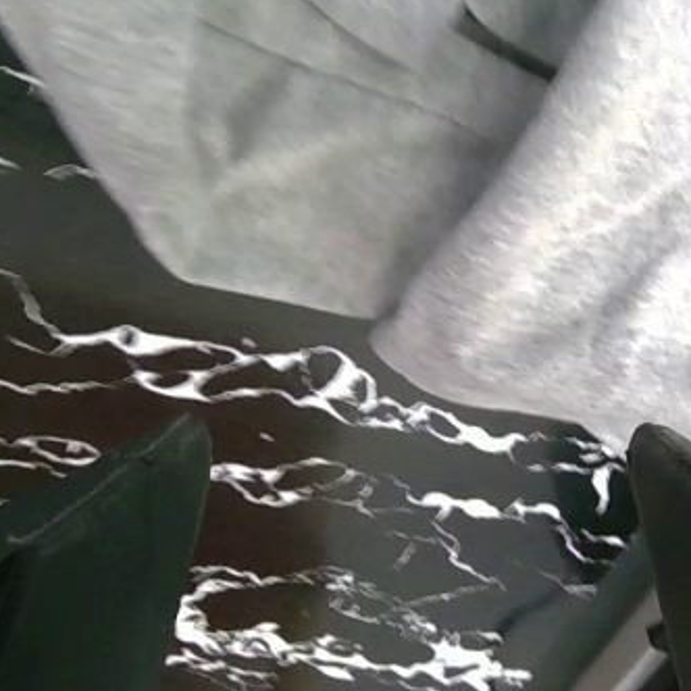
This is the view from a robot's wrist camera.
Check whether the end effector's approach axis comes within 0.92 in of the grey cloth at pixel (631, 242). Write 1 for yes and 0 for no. 0
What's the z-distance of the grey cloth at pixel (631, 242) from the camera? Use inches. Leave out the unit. 8.1
